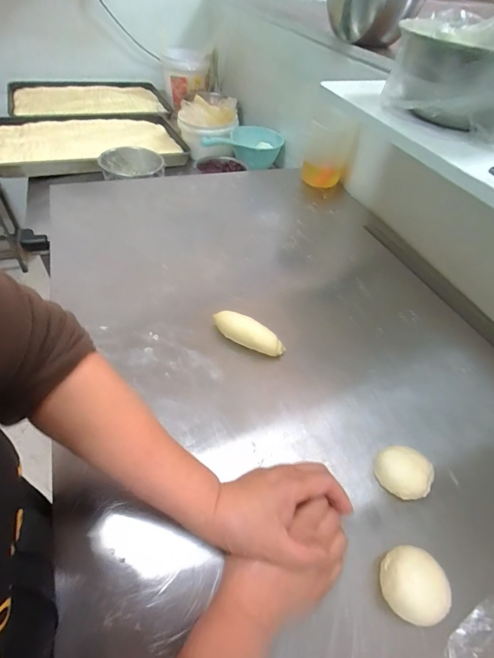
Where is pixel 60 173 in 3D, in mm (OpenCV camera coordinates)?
(-541, -451, 967)

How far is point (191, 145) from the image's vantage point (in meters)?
1.107

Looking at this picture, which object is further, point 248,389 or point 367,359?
point 367,359

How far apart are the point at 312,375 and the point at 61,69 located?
71.09 inches

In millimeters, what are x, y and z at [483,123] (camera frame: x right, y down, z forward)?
(309, -269, 447)

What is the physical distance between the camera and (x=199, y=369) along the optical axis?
0.467 meters

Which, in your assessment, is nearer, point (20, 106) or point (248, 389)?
point (248, 389)

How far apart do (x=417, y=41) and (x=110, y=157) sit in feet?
2.548

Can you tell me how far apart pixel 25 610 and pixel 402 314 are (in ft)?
1.953

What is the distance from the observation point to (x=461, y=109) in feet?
1.427

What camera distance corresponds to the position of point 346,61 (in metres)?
0.810

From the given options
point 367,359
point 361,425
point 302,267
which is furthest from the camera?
point 302,267

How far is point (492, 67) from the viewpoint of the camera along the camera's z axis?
0.399m

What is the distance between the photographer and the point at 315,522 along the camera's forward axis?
30.0 cm

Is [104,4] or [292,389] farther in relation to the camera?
[104,4]

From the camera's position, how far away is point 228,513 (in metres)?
0.277

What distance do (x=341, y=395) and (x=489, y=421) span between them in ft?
0.656

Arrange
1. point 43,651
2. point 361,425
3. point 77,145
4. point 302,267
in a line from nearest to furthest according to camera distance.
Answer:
point 43,651 → point 361,425 → point 302,267 → point 77,145

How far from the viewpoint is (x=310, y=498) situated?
1.001 feet

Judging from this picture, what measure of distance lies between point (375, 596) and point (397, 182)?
69.3 cm

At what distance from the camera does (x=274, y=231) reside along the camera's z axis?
0.708m

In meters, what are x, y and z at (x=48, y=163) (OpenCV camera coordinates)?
(-0.568, -0.474, 0.956)

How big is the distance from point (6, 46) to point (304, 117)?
4.549 ft
